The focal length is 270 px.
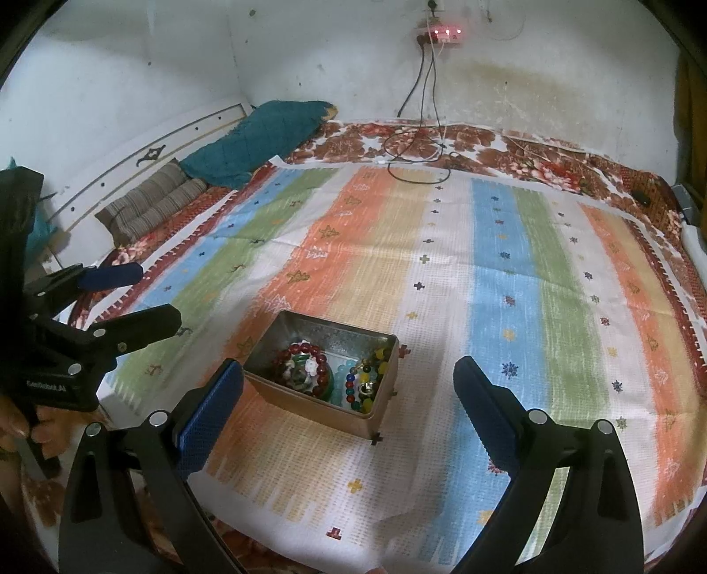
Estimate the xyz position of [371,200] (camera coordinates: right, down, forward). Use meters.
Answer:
(0.043, -0.200, 0.595)

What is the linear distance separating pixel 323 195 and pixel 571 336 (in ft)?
1.955

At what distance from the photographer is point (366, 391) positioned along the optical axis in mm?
279

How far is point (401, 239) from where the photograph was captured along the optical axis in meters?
0.482

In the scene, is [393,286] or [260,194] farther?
[260,194]

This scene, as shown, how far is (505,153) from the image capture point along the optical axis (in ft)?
2.367

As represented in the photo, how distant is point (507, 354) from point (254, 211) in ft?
2.044

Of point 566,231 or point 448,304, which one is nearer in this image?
point 448,304

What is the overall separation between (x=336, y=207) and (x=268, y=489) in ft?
1.771

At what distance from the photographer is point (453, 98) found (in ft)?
2.591

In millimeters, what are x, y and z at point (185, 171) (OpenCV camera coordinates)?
(-622, -438, 802)

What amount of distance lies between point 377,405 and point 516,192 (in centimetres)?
64.9

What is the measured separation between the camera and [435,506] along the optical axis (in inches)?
7.18

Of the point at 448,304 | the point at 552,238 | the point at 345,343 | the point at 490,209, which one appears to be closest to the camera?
the point at 345,343

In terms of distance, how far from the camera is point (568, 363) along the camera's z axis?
26.4 centimetres

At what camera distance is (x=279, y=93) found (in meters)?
1.010

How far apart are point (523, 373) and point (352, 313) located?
24.1 centimetres

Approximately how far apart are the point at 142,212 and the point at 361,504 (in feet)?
3.063

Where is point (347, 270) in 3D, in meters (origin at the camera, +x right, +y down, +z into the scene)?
(-0.010, -0.031, 0.439)

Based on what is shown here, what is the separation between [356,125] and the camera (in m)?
0.971

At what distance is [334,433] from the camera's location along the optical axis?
0.829 ft

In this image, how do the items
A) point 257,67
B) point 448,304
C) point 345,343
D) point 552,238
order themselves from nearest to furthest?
point 345,343, point 448,304, point 552,238, point 257,67

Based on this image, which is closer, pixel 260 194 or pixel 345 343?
pixel 345 343
